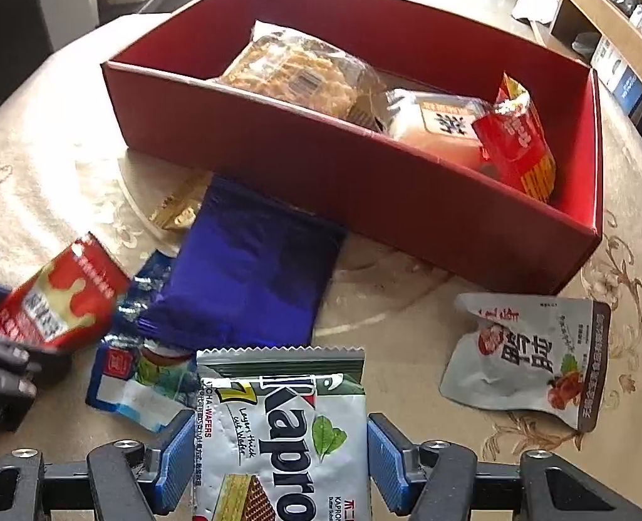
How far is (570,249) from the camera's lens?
0.193m

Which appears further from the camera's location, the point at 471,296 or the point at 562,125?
the point at 562,125

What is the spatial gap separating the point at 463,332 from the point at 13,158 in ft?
1.061

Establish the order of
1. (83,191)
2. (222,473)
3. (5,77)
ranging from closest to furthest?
(222,473) → (83,191) → (5,77)

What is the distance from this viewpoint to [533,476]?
0.075m

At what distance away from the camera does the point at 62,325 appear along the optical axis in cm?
19.5

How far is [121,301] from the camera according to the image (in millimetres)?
205

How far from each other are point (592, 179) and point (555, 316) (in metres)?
0.073

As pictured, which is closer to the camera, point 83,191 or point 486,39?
point 83,191

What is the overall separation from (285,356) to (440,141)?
164mm

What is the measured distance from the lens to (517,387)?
0.671 feet

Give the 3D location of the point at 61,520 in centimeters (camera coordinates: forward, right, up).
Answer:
(15.7, -11.2, -11.1)

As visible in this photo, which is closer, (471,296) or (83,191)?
(471,296)

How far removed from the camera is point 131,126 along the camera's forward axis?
27.1cm

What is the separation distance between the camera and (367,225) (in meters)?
0.249

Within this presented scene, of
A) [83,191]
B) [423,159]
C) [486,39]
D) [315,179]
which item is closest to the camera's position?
[423,159]

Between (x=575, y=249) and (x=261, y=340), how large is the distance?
0.148 meters

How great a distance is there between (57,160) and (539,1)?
1112 millimetres

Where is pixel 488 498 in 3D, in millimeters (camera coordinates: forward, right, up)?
(83, 36, -48)

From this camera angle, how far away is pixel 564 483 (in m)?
0.074

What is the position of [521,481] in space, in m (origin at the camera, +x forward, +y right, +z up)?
(0.078, 0.040, -0.042)

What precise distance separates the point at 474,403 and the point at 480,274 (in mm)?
68

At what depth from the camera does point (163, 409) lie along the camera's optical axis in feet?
0.595
